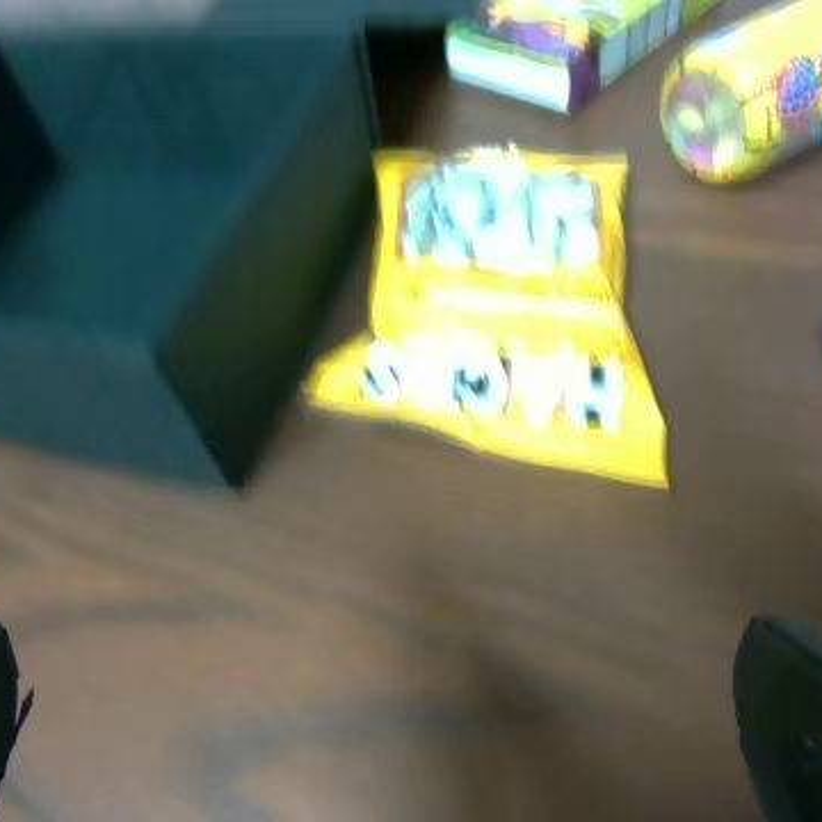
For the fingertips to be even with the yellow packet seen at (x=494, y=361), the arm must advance 16 cm.
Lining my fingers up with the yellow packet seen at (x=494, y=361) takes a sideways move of 4 cm right.
